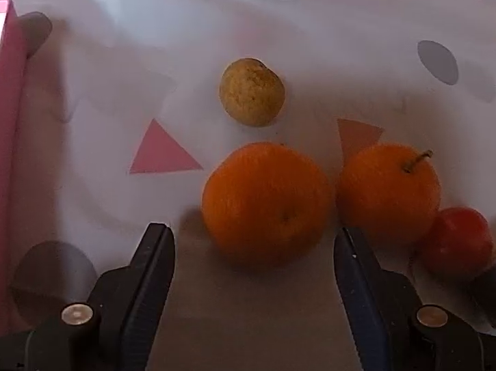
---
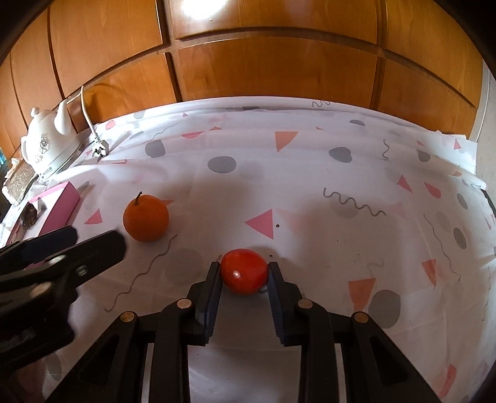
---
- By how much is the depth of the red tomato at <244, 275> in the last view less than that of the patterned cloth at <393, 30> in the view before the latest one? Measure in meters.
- 0.117 m
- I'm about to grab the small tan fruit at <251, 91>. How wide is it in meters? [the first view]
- Roughly 0.027 m
